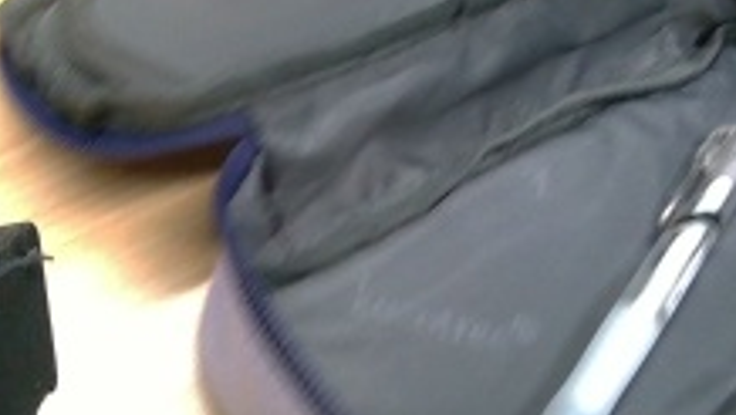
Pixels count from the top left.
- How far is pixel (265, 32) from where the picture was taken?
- 0.181 m.
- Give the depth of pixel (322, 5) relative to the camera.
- 0.194 m.
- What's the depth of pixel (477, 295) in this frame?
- 0.177 m.
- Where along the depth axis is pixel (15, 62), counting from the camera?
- 0.180 m.
